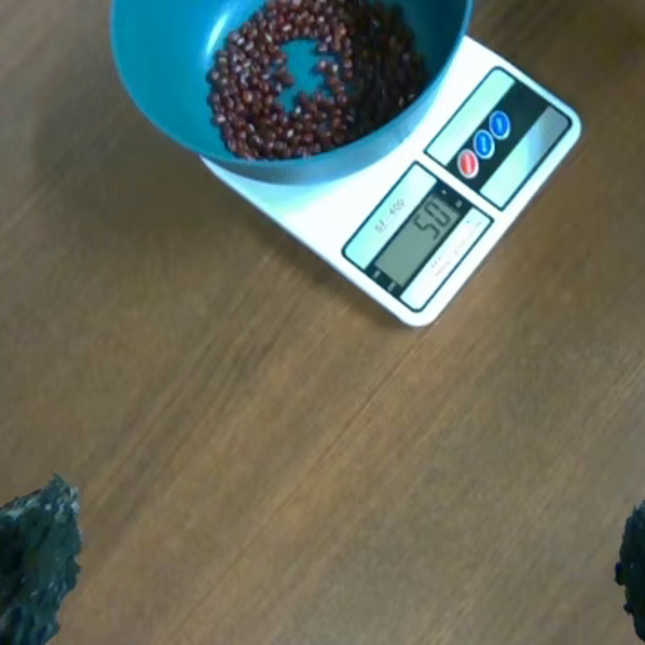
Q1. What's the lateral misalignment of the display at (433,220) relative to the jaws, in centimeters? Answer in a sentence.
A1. The lateral move that lines the hand up with the display at (433,220) is 4.1 centimeters right.

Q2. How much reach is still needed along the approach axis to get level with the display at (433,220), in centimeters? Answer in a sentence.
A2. The approach depth from the fingertips to the display at (433,220) is about 24.4 centimeters.

